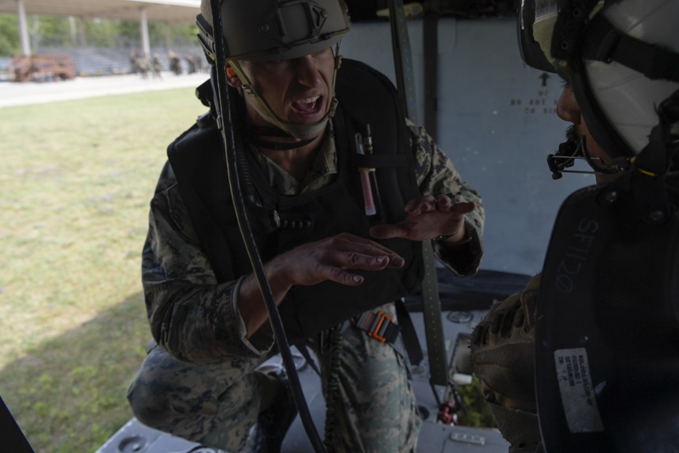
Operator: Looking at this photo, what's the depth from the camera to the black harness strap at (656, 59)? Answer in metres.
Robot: 0.62
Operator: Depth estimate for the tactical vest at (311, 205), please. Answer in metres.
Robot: 1.20
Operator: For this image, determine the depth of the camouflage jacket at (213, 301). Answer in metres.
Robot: 1.07
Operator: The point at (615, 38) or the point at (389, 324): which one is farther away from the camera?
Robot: point at (389, 324)
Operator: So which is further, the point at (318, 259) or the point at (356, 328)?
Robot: point at (356, 328)
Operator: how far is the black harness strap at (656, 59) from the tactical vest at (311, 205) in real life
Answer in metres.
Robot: 0.70
